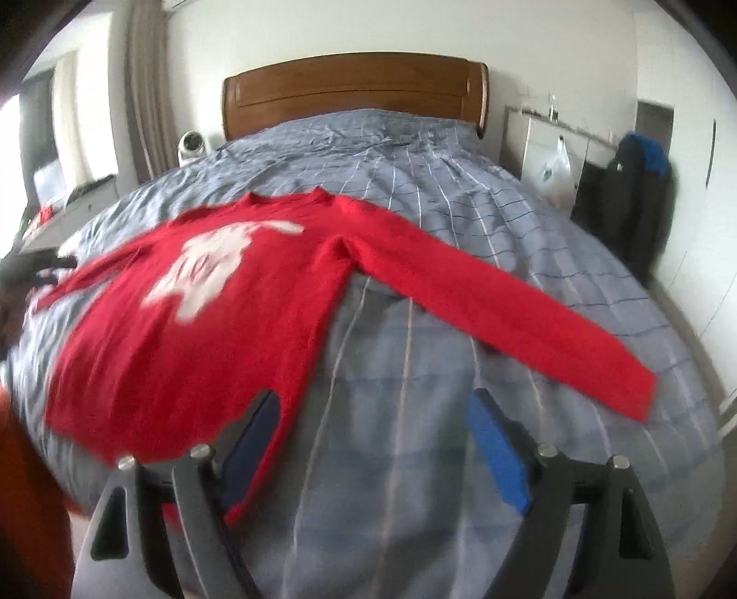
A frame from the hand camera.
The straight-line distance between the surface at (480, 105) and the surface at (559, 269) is 170.5 centimetres.
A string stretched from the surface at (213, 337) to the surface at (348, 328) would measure 11.8 centimetres.
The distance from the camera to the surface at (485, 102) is 128.3 centimetres.
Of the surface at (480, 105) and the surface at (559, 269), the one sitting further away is the surface at (480, 105).
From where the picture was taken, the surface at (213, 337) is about 21.6 centimetres away.
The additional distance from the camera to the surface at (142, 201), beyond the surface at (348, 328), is 41.5 centimetres.
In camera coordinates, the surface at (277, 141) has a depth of 121.6 centimetres.
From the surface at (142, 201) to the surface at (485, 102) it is 186.0 centimetres.
